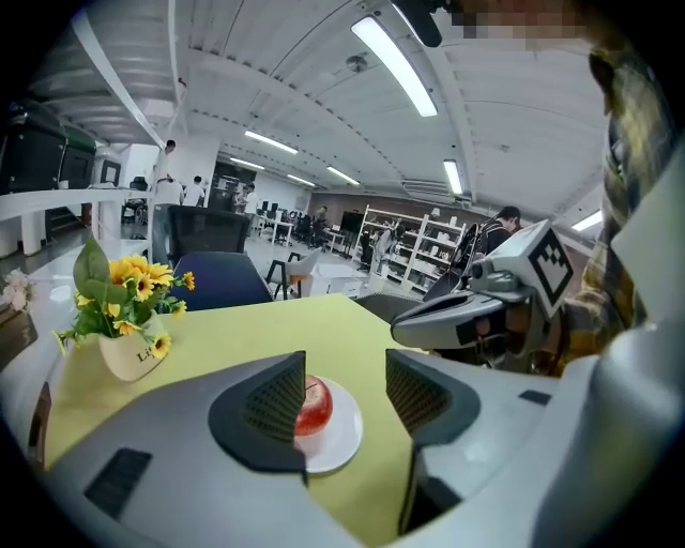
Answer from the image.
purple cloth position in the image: no purple cloth in view
apple visible: yes
